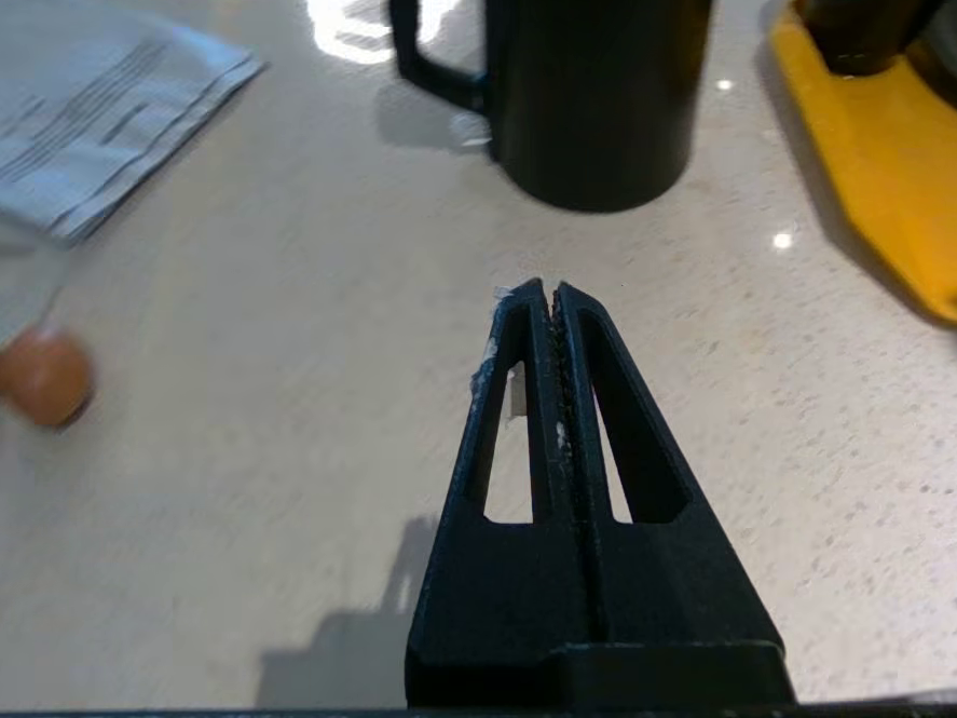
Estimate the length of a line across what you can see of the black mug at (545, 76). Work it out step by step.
Real size ≈ 17.0 cm
Edges: (401, 76), (700, 76)
Size in the image = 700 - 401 = 299 px
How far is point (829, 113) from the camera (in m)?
0.438
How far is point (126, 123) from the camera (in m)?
0.504
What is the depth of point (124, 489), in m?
0.365
